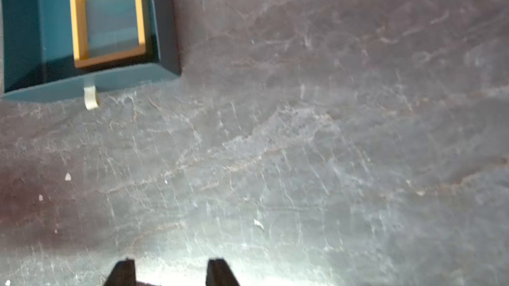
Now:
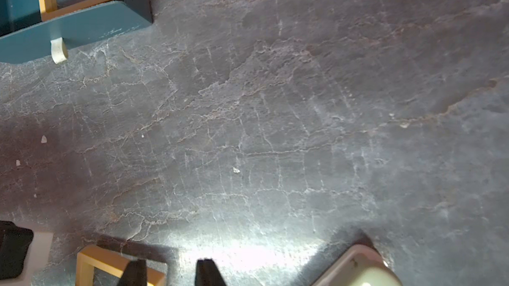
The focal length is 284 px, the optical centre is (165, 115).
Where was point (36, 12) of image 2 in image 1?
[68, 57]
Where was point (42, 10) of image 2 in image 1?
[76, 57]
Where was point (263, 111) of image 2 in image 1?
[284, 168]
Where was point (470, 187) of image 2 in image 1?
[485, 258]
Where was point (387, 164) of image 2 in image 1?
[404, 229]
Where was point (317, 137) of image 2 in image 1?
[336, 197]
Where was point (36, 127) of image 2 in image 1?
[61, 164]
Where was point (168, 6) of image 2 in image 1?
[195, 61]
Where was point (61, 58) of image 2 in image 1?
[94, 105]
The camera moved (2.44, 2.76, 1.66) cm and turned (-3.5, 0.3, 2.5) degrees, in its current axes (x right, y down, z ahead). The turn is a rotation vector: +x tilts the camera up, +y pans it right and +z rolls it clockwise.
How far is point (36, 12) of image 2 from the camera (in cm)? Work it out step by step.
In image 1: (68, 57)
Lens distortion: small, but non-square pixels can throw off triangulation
Depth: about 33.0 cm
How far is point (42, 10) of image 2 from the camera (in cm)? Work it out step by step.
In image 1: (76, 57)
Lens distortion: small, but non-square pixels can throw off triangulation
Depth: about 30.0 cm
